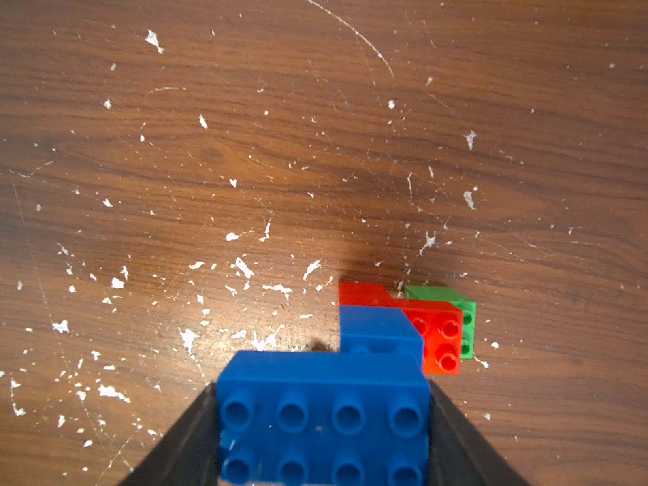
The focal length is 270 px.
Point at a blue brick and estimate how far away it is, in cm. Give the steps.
Position in the image: (325, 417)
Edge pixels: (219, 417), (428, 421)
Apparent size = √((428 − 219)² + (421 − 417)²) = 209 px
True size ≈ 5.6 cm
Distance from the camera = focal length × true size ÷ apparent size = 270 × 5.6 ÷ 209 = 7.2 cm
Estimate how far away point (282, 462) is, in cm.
7.6
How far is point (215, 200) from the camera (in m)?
0.201
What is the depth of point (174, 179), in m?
0.201
